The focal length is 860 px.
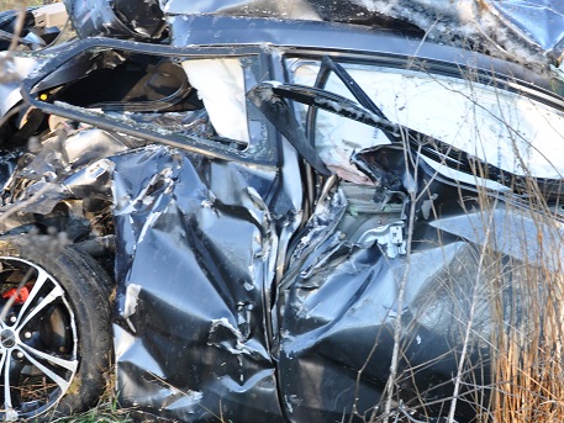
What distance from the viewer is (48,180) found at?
3473 millimetres

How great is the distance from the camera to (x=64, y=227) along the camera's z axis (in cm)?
344

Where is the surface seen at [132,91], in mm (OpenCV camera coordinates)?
(-677, -547, 4076)

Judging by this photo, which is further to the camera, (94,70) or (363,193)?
(94,70)

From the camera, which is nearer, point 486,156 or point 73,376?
point 486,156

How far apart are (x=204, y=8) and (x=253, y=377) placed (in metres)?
1.43

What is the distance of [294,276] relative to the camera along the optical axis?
111 inches

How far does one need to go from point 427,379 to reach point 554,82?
1.11 meters

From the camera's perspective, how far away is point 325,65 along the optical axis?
3030mm

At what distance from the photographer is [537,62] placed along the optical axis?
9.69 ft

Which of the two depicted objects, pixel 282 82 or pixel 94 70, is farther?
pixel 94 70

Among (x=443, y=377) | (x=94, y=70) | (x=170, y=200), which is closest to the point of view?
(x=443, y=377)

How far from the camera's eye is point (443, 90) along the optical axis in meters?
2.90

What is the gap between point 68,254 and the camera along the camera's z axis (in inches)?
127

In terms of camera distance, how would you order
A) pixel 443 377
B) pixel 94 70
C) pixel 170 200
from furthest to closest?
1. pixel 94 70
2. pixel 170 200
3. pixel 443 377

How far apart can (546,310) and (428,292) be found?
406 millimetres

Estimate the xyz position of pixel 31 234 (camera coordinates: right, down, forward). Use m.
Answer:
(-0.89, 0.09, 3.20)

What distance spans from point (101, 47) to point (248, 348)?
135 cm

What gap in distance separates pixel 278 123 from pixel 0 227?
4.24 ft

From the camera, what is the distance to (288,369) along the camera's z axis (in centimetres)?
281

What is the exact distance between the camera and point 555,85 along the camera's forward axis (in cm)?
286

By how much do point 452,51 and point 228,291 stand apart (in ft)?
3.75

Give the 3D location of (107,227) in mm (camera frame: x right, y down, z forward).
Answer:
(-693, 67, 3562)
